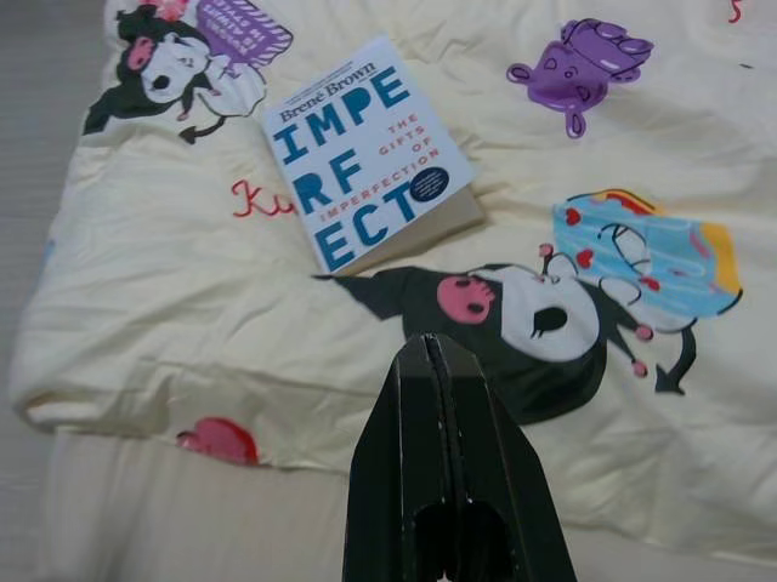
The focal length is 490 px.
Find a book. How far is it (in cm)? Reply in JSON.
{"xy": [369, 150], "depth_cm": 42.0}
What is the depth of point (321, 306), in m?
0.342
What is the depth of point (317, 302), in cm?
34.3
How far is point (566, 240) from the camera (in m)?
0.370
